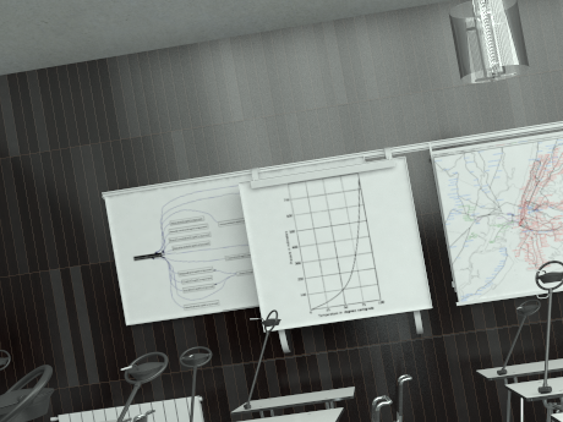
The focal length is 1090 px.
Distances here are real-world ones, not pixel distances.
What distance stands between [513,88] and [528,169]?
633 mm

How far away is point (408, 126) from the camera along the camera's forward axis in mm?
7889

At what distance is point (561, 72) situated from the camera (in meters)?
7.83

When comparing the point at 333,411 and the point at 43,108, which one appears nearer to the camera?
the point at 333,411

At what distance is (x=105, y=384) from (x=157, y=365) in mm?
4696

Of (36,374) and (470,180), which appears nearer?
(36,374)

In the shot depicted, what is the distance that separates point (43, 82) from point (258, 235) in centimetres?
204

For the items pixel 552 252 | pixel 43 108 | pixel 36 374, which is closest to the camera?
pixel 36 374

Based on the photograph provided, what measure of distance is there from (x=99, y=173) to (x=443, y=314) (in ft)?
8.93

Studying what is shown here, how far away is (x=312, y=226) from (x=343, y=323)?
0.74 meters

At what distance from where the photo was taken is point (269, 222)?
302 inches

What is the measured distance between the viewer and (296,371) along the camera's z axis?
777 cm

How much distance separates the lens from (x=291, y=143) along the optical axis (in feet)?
26.1

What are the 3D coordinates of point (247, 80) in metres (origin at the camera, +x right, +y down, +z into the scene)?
(-0.24, -0.95, 8.06)

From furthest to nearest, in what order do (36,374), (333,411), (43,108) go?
(43,108) > (333,411) > (36,374)

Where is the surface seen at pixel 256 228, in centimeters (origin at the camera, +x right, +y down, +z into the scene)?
(-18, 12, 768)

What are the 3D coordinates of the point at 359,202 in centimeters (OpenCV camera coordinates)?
(55, -6, 763)

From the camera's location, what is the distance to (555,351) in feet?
24.9

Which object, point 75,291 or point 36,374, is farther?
point 75,291

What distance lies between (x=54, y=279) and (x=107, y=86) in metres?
1.48

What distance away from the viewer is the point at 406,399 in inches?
302

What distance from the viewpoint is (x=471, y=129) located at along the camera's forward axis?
784 centimetres

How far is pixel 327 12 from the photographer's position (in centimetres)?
797
